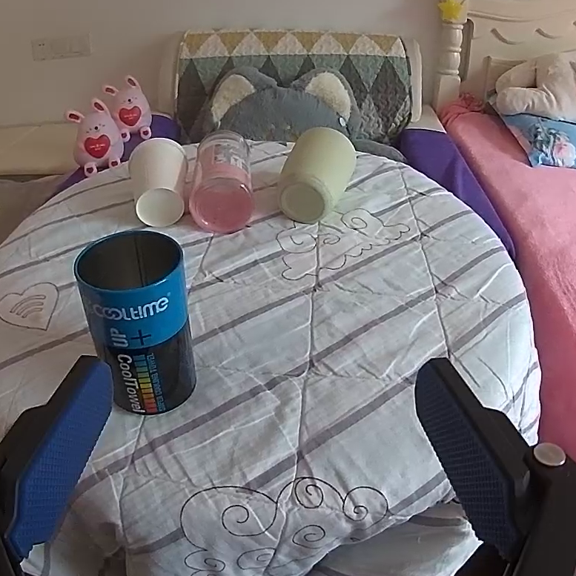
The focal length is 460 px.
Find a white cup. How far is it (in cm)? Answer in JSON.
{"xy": [156, 162], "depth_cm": 50.5}
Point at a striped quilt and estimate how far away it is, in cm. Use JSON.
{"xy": [292, 494], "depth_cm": 24.9}
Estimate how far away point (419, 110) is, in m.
1.221
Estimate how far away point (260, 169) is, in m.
0.616
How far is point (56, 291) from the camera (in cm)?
40.4
